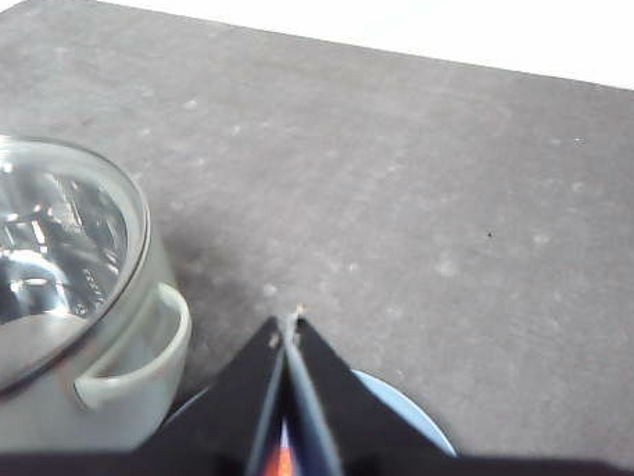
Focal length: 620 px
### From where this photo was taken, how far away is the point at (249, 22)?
86.4 cm

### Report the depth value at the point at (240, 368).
10.3 cm

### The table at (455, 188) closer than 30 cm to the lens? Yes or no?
no

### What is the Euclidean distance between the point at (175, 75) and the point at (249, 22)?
16.0 cm

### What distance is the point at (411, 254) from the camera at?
53.1 cm

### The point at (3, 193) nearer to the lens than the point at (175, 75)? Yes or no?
yes

